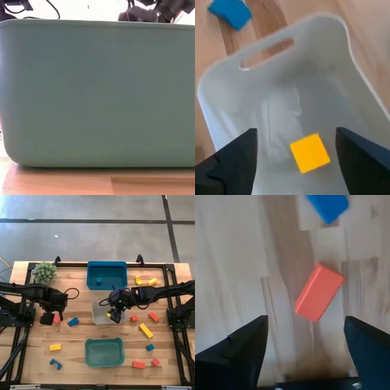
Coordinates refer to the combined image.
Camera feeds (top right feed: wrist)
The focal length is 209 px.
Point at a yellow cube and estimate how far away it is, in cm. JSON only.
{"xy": [310, 152], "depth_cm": 20.3}
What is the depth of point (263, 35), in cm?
27.6
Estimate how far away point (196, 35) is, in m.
0.292
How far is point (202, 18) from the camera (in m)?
0.298
